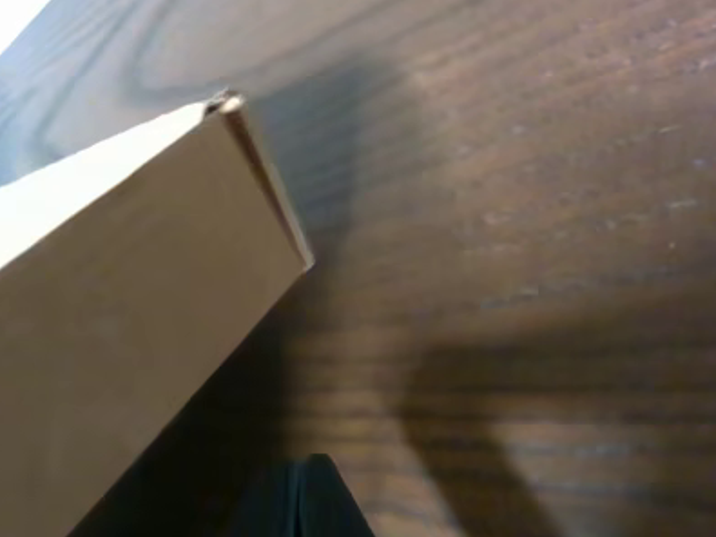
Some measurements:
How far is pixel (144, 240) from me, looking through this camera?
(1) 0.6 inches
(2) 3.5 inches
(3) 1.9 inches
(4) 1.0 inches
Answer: 2
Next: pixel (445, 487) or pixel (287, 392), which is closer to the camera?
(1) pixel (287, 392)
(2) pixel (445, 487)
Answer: 2
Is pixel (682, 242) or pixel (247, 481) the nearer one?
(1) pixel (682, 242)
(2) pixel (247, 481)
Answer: 1
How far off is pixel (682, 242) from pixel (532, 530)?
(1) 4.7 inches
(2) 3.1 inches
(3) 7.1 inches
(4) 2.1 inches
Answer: 4
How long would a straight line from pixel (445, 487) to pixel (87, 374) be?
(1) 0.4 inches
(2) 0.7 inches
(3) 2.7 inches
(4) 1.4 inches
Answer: 3
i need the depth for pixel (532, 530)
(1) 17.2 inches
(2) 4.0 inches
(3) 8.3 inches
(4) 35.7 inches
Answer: 2
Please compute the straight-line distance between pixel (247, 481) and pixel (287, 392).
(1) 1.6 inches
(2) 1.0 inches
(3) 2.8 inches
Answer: 2
